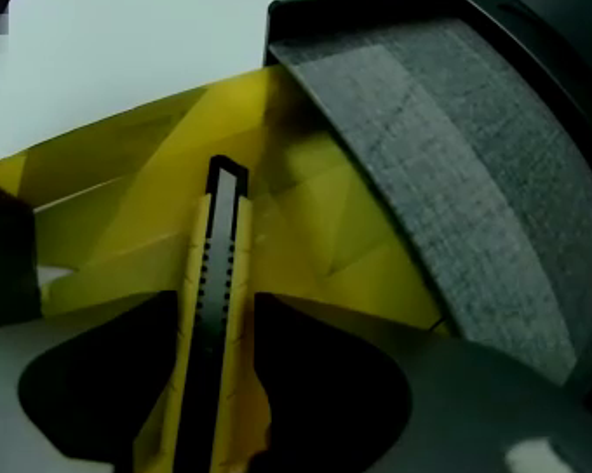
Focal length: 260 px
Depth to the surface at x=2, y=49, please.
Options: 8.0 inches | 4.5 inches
4.5 inches

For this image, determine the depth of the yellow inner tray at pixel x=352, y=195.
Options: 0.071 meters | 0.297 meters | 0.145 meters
0.145 meters

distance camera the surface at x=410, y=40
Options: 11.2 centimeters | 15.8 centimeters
11.2 centimeters

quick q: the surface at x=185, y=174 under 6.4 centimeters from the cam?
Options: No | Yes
No

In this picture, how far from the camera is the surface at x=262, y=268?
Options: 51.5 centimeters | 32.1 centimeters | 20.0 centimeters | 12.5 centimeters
12.5 centimeters

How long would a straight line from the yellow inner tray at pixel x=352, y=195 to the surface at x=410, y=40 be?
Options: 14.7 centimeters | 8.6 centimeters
8.6 centimeters

